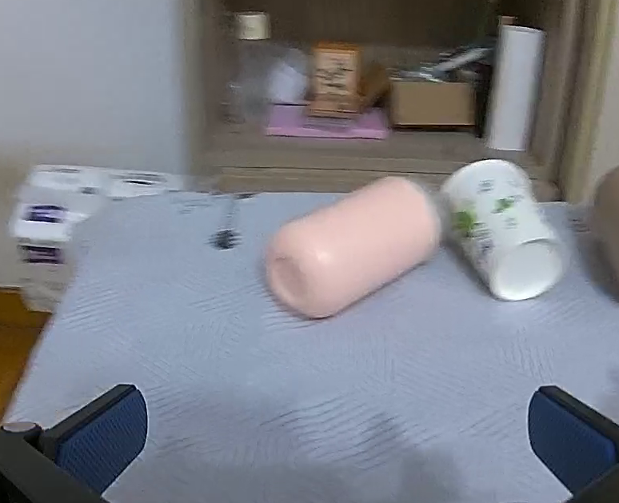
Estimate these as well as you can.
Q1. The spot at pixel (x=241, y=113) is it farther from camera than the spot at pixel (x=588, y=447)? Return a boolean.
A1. True

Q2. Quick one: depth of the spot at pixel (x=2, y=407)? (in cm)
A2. 121.7 centimetres.

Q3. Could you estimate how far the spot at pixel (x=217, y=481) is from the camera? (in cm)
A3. 25.7 centimetres.

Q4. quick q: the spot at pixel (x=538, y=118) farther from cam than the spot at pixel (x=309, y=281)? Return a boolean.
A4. True

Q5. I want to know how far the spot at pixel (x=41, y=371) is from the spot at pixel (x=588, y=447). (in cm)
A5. 29.6 centimetres.

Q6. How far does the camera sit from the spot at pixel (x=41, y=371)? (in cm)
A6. 31.5 centimetres.

